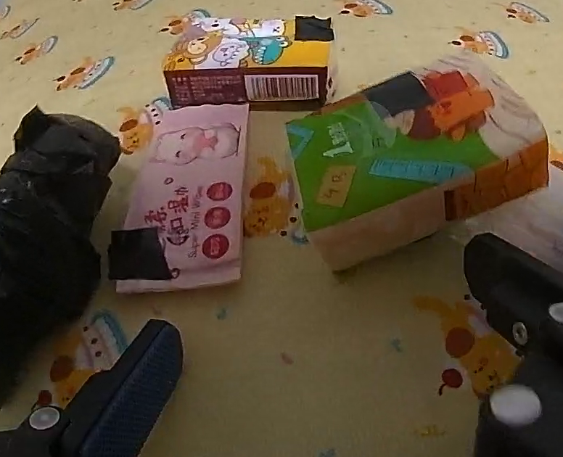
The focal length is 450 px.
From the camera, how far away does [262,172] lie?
0.549ft

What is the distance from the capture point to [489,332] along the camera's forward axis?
0.12 metres

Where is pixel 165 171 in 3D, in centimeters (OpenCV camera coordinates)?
(-4.2, -2.0, 15.7)

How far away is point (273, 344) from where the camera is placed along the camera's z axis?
0.12m

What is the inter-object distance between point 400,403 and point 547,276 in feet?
0.16

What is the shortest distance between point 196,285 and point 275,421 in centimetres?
4.6

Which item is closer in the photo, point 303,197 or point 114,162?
point 303,197

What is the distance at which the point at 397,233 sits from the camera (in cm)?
11.8

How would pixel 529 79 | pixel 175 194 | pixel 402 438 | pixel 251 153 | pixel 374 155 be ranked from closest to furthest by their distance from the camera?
1. pixel 402 438
2. pixel 374 155
3. pixel 175 194
4. pixel 251 153
5. pixel 529 79

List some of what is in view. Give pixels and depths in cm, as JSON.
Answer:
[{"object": "pink wipes pack", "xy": [191, 206], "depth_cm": 14.5}]

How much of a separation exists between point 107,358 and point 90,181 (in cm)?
5.2

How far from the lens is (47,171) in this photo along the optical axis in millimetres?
115

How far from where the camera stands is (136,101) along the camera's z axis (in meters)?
0.21

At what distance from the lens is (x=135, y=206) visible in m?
0.15

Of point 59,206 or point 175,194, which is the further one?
point 175,194

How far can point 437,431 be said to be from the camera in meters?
0.10

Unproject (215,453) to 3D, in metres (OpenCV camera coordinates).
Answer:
(-0.019, 0.057, 0.102)

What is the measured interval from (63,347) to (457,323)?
0.12 m
